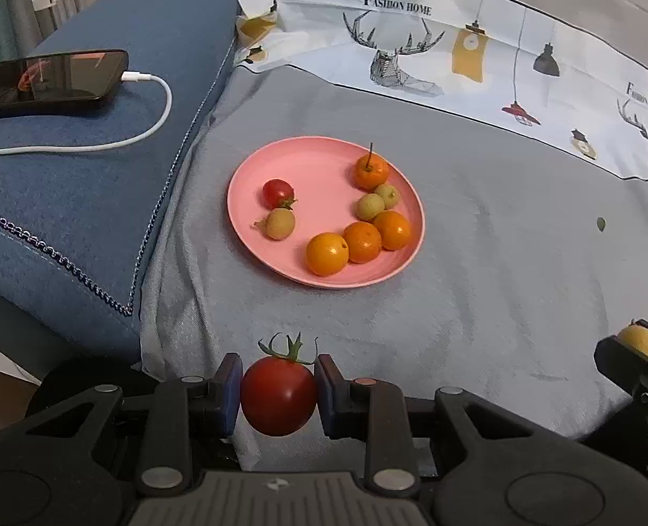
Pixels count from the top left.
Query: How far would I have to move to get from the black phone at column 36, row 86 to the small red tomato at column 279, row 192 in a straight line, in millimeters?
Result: 248
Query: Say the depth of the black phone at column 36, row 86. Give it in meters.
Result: 0.223
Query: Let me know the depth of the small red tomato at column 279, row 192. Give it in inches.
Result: 15.1
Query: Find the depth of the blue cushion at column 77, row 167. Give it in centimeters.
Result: 22.4
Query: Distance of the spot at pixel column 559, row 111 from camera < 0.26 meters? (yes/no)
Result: No
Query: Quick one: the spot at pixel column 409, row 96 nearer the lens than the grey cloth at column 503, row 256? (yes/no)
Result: No
